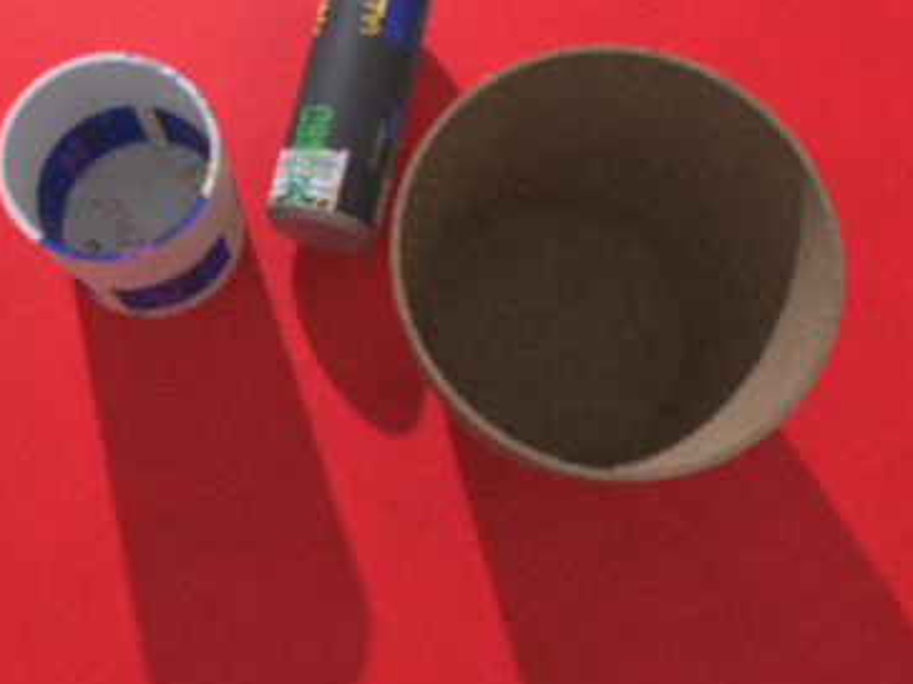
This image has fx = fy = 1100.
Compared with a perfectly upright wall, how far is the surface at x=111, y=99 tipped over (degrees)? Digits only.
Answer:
0
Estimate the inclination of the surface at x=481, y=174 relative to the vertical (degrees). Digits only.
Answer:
9
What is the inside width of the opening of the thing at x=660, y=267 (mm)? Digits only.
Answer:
159
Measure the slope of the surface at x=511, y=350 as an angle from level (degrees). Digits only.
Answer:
0
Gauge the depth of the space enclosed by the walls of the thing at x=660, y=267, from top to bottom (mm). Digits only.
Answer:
132
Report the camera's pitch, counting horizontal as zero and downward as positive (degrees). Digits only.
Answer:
77
